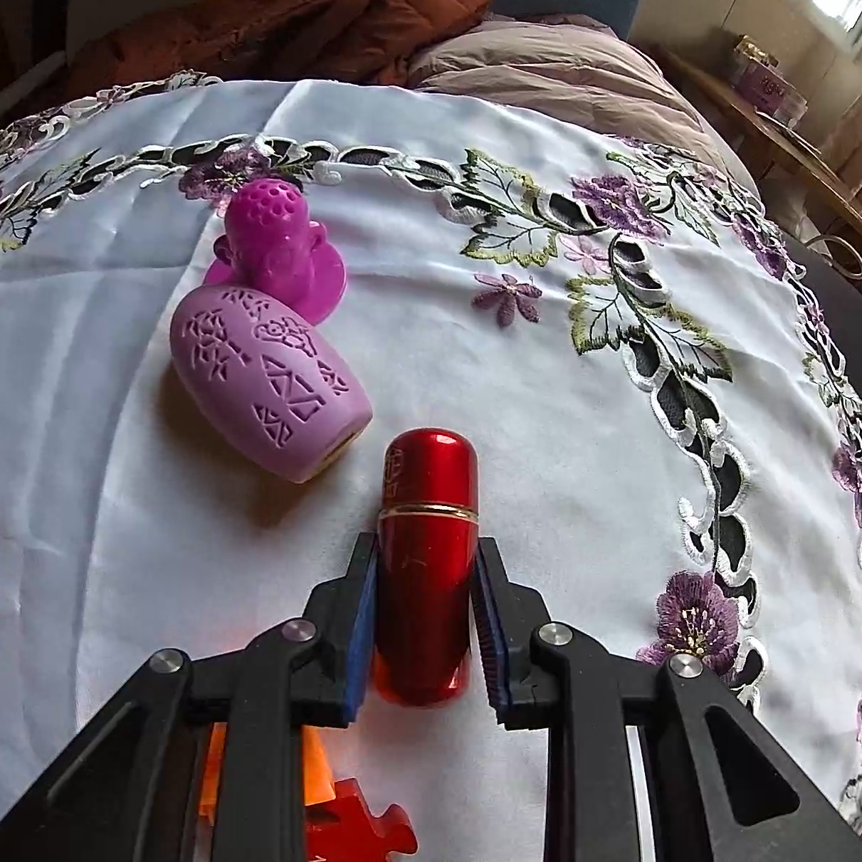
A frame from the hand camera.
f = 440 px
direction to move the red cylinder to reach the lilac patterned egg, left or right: left
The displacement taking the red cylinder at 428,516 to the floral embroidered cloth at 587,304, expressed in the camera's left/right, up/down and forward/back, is 3 inches right, 3 inches up and 3 inches forward.
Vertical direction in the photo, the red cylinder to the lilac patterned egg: up.
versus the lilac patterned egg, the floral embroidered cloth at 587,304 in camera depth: farther
